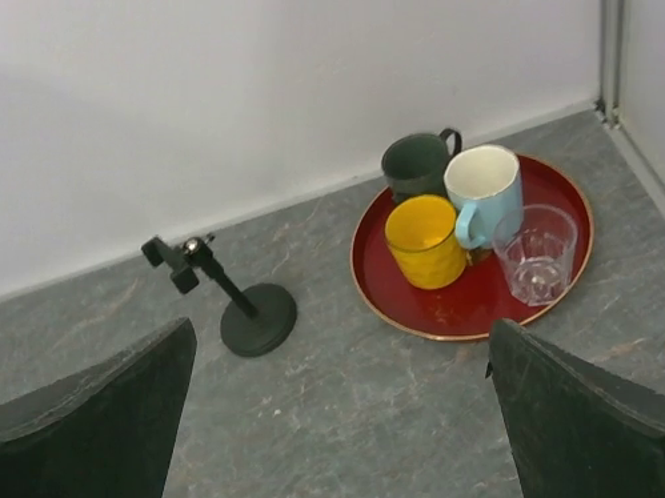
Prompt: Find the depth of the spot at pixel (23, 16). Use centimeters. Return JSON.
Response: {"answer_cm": 64.5}

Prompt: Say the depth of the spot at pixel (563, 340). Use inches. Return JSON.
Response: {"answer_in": 21.7}

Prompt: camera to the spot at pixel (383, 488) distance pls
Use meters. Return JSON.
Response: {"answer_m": 0.527}

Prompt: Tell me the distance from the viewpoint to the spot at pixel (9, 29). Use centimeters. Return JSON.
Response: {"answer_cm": 65.6}

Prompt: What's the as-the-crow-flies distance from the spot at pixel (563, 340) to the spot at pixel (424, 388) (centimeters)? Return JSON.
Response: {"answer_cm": 15.9}

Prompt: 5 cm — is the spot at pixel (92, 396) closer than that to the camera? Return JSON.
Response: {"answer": false}

